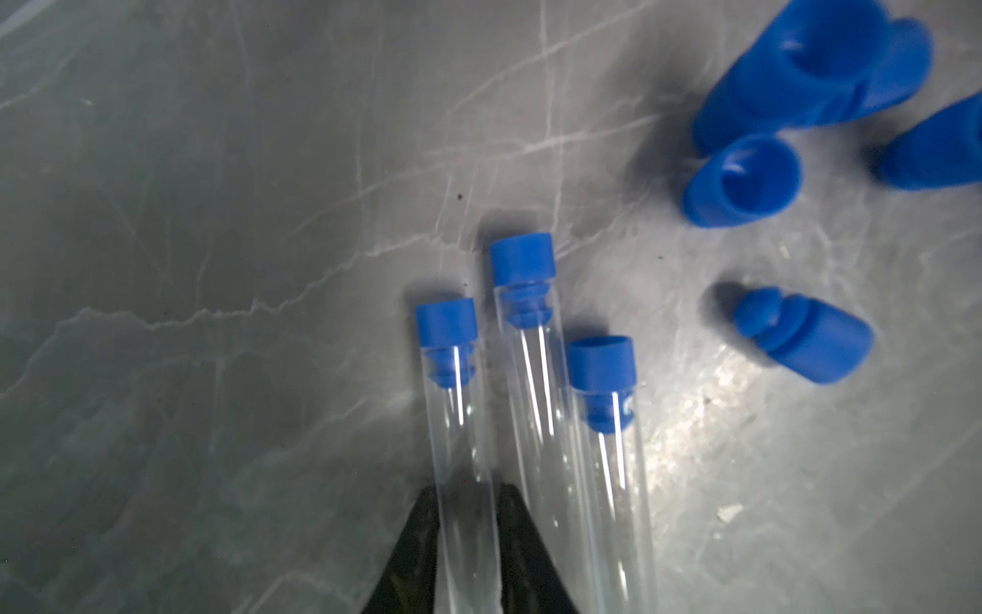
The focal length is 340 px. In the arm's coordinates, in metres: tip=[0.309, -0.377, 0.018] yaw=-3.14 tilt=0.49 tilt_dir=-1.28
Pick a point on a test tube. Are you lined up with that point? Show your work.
Test tube: at (445, 321)
Spot straight below the gripper: (480, 501)
Gap right in the picture ≈ -0.008 m
Gap up in the picture ≈ 0.047 m
Picture right, in the arm's axes = (cos(yaw), sin(yaw)) = (cos(-3.14), sin(-3.14)) = (-1.000, -0.002)
Picture up, in the arm's axes = (-sin(yaw), cos(yaw)) = (0.002, -1.000)
Move = gap right · picture right + gap up · picture up = -0.008 · (-1.000, -0.002) + 0.047 · (0.002, -1.000) = (0.008, -0.047) m
Target = tip + move = (0.309, -0.377) + (0.008, -0.047) = (0.317, -0.424) m
Distance to move = √(0.008² + (-0.047)²) = 0.048 m
Lined up (within 0.02 m)? 0.048 ≥ 0.02, so no
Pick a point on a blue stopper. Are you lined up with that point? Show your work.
Blue stopper: at (806, 333)
Spot straight below the gripper: (480, 501)
Gap right in the picture ≈ 0.071 m
Gap up in the picture ≈ 0.045 m
Picture right, in the arm's axes = (cos(yaw), sin(yaw)) = (cos(-3.14), sin(-3.14)) = (-1.000, -0.002)
Picture up, in the arm's axes = (-sin(yaw), cos(yaw)) = (0.002, -1.000)
Move = gap right · picture right + gap up · picture up = 0.071 · (-1.000, -0.002) + 0.045 · (0.002, -1.000) = (-0.071, -0.045) m
Target = tip + move = (0.309, -0.377) + (-0.071, -0.045) = (0.238, -0.422) m
Distance to move = √((-0.071)² + (-0.045)²) = 0.084 m
Lined up (within 0.02 m)? 0.084 ≥ 0.02, so no
